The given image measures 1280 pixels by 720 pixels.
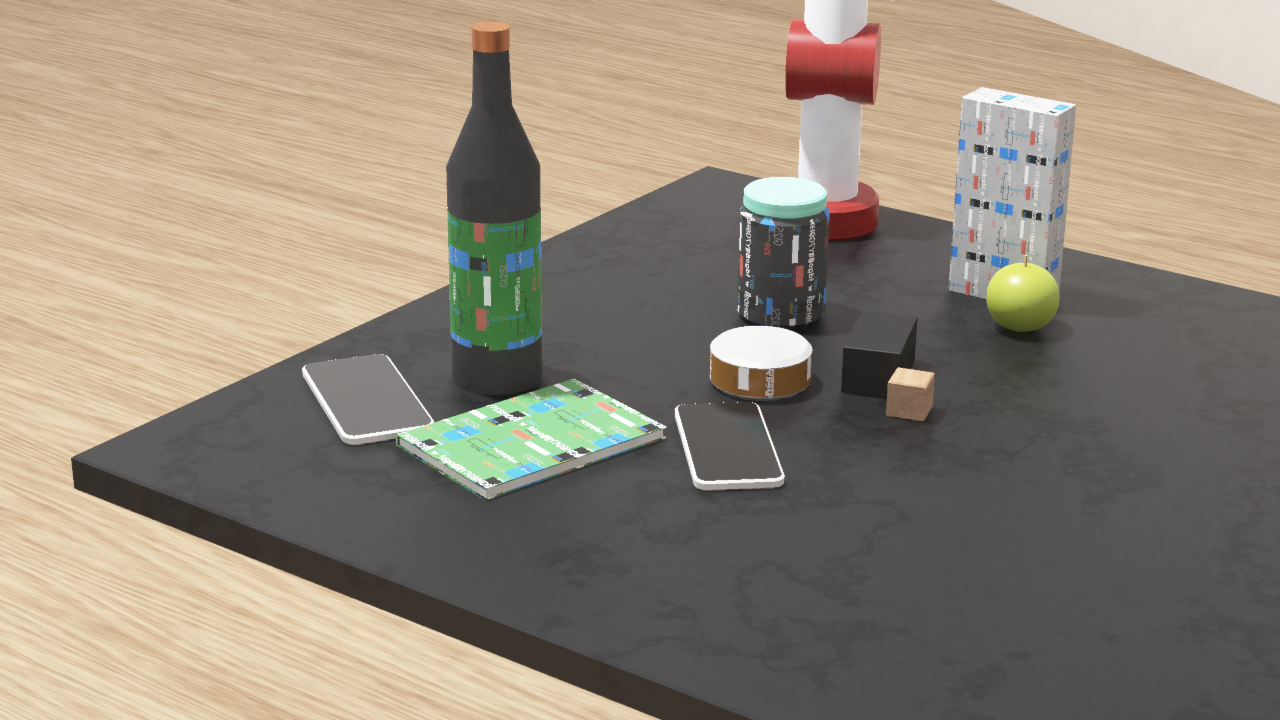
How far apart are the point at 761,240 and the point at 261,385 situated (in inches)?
17.63

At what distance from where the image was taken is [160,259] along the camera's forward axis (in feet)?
12.835

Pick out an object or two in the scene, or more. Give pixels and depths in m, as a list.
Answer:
- jar [783,252]: 1.912 m
- phone [728,446]: 1.708 m

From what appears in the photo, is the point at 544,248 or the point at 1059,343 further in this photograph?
the point at 544,248

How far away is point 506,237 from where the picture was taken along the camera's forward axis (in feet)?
5.774

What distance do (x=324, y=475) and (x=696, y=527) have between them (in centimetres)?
29.3

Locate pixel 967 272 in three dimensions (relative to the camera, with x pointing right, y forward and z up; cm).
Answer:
(30.1, 201.7, 8.0)

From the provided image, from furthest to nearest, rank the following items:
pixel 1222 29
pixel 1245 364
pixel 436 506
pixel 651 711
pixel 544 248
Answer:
pixel 1222 29, pixel 544 248, pixel 1245 364, pixel 436 506, pixel 651 711

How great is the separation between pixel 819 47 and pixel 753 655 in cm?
82.7

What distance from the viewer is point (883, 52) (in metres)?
5.211

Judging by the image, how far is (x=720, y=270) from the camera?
2079 mm

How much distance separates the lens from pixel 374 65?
5071 mm

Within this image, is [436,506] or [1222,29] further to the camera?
[1222,29]

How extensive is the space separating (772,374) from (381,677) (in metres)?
1.009

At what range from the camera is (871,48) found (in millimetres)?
2088

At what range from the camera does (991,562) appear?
1557 mm

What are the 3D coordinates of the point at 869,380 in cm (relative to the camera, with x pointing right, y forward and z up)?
(18.9, 181.2, -1.7)

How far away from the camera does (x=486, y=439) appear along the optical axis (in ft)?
5.616
